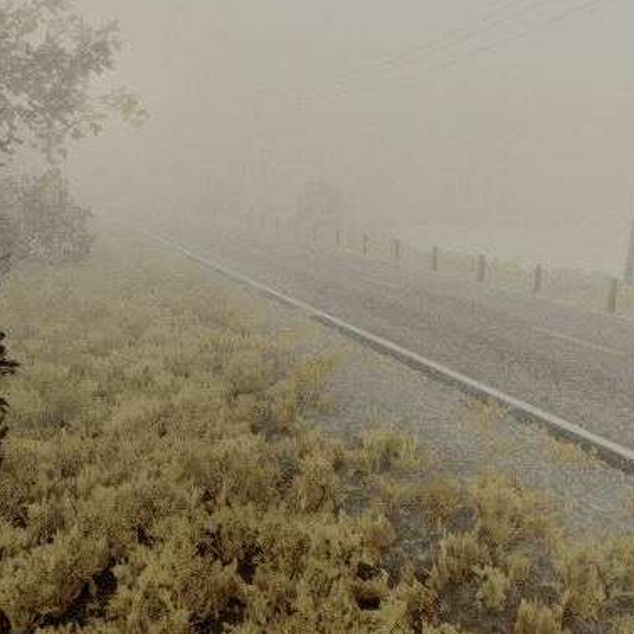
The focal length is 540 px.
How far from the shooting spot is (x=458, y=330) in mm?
12274

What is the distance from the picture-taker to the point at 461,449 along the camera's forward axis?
7.44m

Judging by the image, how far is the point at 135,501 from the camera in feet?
20.4

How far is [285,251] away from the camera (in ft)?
80.5

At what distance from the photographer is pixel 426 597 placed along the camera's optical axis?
4747 millimetres

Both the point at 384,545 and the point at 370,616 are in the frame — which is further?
the point at 384,545

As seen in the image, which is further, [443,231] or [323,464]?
[443,231]

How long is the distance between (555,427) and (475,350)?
3.23m

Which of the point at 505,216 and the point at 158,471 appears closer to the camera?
the point at 158,471

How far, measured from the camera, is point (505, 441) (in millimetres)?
7487

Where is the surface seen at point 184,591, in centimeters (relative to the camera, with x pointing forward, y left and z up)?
(476, 110, -226)

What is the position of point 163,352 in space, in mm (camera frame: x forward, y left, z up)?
(10246, 2840, -612)

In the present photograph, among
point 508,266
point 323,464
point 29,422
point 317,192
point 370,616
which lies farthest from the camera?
point 317,192

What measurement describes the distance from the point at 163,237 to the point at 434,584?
2705cm

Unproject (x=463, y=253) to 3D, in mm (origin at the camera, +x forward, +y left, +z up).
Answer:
(30468, -8449, 3771)

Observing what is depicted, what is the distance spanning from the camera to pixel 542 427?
25.9 ft

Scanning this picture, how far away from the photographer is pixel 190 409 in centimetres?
809

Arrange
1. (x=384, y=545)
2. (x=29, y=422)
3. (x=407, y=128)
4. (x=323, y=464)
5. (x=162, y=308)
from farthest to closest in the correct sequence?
(x=407, y=128) → (x=162, y=308) → (x=29, y=422) → (x=323, y=464) → (x=384, y=545)

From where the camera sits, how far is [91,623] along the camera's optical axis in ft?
15.8

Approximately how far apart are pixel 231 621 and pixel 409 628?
152 cm
